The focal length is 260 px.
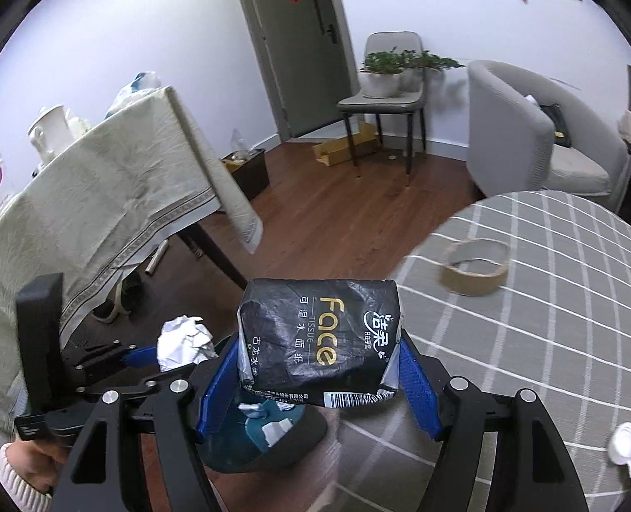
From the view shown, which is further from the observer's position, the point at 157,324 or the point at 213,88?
the point at 213,88

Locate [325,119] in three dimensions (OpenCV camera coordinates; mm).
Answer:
(94, -1378, 2326)

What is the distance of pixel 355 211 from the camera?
1.150 meters

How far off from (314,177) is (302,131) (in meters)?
1.053

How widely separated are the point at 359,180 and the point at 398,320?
1342mm

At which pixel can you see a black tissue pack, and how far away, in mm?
(319, 339), 104 mm

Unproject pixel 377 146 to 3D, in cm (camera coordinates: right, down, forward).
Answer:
(40.9, -73.5, 158.1)

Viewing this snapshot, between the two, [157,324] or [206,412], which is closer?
[206,412]

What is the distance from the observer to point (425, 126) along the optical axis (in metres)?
1.364

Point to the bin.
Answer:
(265,440)

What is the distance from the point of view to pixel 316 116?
2261 mm

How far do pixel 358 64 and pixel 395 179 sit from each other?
851mm

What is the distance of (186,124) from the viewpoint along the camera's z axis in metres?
0.406

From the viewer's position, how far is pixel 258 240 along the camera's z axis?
0.594 m

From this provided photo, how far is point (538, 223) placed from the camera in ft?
0.597

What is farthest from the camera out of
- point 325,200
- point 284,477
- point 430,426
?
point 325,200

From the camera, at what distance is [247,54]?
1.568m

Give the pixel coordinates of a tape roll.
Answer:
(473, 266)

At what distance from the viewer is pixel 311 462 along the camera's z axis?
469mm

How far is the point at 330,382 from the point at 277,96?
239.4 centimetres
